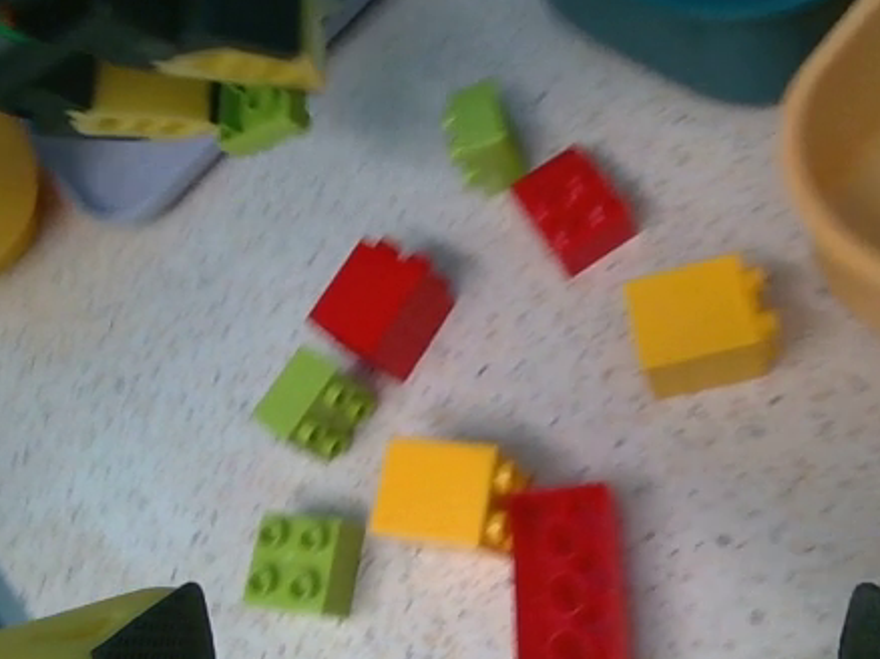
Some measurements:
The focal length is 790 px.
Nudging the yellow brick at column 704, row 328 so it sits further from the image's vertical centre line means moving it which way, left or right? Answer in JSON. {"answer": "right"}
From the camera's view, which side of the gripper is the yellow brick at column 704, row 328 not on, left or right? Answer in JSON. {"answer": "left"}
